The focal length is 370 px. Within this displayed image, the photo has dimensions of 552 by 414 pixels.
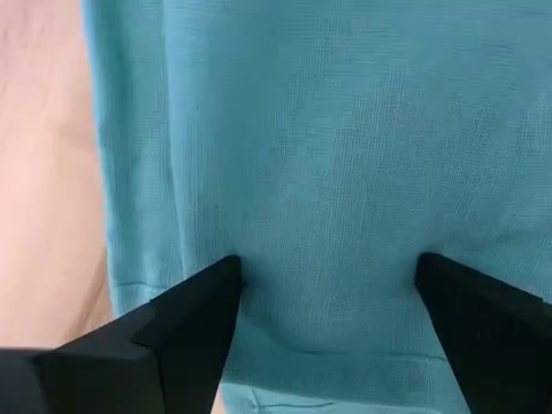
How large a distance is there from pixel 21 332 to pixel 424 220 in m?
0.153

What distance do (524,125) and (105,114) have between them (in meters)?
0.125

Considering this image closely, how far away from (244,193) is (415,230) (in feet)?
0.171

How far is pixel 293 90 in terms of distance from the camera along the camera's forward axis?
0.108 metres

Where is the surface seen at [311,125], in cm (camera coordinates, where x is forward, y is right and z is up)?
(10.8, 1.0, 2.4)

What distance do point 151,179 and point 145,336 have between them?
7.1cm

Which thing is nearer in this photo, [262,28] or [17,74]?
[262,28]

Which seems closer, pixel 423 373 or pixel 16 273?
pixel 423 373

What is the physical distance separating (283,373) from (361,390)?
0.025 m

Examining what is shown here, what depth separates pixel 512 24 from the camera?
0.094 m

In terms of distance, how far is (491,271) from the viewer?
10.3 cm

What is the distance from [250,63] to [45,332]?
0.124 meters

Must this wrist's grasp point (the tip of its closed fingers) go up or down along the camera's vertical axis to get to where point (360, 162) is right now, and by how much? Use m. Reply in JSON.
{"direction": "up", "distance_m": 0.033}

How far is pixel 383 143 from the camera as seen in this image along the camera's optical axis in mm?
105

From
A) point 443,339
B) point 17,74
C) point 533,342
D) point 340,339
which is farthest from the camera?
point 17,74

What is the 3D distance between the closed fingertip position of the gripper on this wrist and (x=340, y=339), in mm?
22

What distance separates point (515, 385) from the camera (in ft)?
0.215

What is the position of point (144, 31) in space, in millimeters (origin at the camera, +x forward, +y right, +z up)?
(119, -41, 55)

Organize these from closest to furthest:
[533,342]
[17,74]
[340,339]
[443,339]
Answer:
1. [533,342]
2. [443,339]
3. [340,339]
4. [17,74]

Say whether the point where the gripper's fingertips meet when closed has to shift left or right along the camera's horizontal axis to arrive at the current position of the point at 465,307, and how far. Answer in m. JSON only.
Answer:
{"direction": "right", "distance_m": 0.026}

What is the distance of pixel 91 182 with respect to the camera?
0.132 meters

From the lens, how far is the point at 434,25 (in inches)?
3.87

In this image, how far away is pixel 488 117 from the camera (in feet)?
0.324

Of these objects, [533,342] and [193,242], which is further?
[193,242]

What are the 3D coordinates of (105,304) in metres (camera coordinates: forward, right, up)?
(0.137, -0.061, -0.035)

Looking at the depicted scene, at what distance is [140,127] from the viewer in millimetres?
123

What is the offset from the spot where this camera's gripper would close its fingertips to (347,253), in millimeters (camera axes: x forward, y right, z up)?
(1, 4, 6)
